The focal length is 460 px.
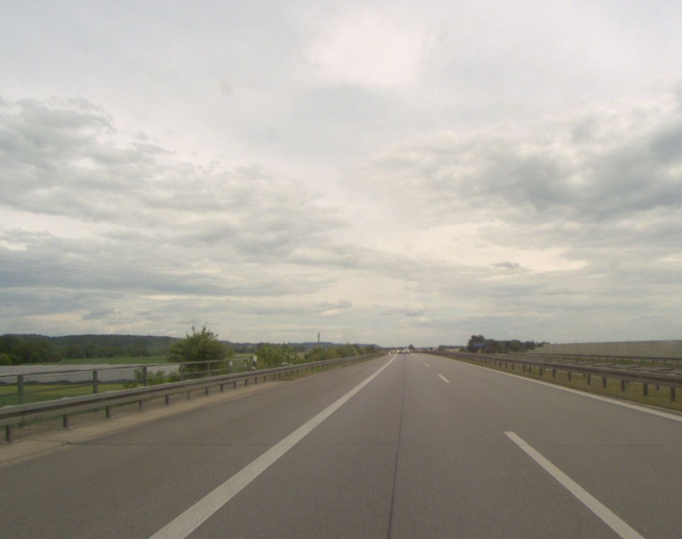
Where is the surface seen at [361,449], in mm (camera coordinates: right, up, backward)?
(356, -2931, -7288)

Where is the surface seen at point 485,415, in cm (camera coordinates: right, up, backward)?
(333, -331, -998)

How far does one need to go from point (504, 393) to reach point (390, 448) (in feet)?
28.0

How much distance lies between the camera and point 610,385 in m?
14.9

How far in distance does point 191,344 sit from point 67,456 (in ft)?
56.6

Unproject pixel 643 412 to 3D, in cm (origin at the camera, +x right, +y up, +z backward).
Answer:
(686, -315, -933)

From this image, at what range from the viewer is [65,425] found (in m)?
9.75

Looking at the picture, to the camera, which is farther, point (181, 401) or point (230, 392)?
point (230, 392)

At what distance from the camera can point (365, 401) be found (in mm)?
14116

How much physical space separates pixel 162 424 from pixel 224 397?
5381 millimetres

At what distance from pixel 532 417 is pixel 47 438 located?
32.4 ft

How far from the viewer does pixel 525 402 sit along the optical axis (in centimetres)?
1181

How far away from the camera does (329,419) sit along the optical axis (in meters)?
10.7

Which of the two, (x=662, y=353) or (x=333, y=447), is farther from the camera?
(x=662, y=353)

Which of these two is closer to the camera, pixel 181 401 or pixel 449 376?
pixel 181 401

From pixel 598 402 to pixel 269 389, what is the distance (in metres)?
13.3

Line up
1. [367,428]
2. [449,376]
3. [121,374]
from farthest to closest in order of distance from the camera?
[449,376]
[121,374]
[367,428]

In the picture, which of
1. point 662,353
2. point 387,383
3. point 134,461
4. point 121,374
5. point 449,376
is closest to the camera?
point 134,461

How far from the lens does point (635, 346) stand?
143 feet

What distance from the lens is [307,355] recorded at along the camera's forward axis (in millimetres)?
53873

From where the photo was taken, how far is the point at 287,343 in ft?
148

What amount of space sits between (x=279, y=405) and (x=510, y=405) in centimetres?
690

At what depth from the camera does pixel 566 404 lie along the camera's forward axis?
1110 centimetres
